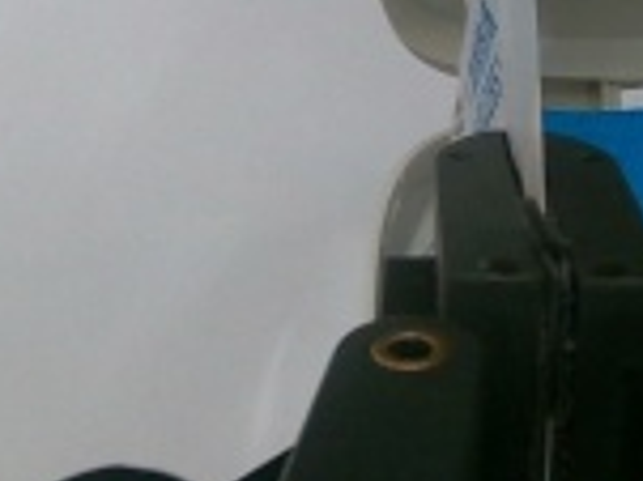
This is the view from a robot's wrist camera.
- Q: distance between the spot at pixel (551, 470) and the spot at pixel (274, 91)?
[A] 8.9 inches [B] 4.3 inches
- A
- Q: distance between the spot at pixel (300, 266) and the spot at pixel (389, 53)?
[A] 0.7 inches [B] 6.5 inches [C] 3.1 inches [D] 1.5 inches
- C
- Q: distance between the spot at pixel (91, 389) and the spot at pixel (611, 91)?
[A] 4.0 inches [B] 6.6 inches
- B
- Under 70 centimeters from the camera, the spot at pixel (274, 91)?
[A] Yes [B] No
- A
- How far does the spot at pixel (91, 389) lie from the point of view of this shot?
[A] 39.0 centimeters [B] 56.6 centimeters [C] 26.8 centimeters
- C
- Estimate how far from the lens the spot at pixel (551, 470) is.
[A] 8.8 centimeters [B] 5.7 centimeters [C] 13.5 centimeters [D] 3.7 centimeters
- A
